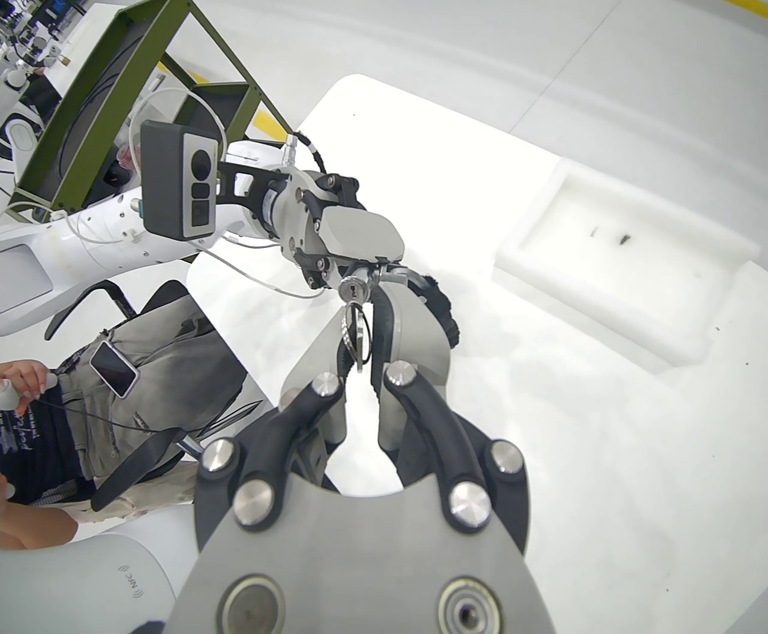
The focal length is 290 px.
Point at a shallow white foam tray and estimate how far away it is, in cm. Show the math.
Pixel: (641, 265)
Opposite edges: (588, 331), (656, 196)
Size in pixels = √((656 − 588)² + (331 − 196)²) = 151 px
Actual size ≈ 18.6 cm
Distance = focal length × actual size / size in pixels = 290 × 18.6 / 151 = 35.7 cm
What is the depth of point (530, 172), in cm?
43.7
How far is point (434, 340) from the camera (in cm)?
9.4
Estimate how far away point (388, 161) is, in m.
0.521
